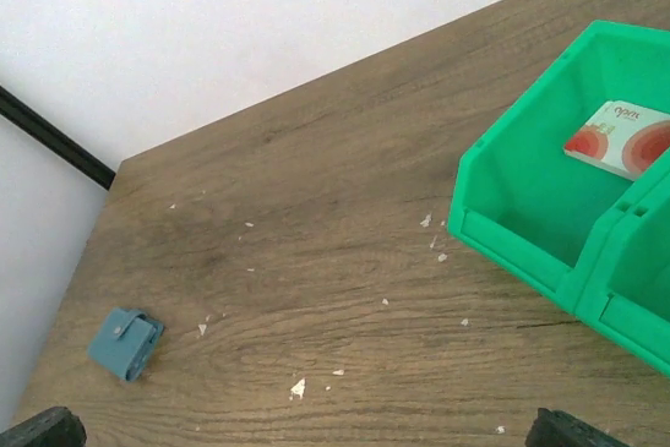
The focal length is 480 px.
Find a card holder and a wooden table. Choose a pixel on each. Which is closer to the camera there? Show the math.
Card holder: at (126, 344), depth ≈ 58.1 cm
Wooden table: at (314, 292), depth ≈ 48.3 cm
Compare the depths: 48.3 < 58.1
Closer to the camera: wooden table
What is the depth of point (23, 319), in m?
0.787
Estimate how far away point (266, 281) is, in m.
0.529
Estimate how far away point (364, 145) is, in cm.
54.8
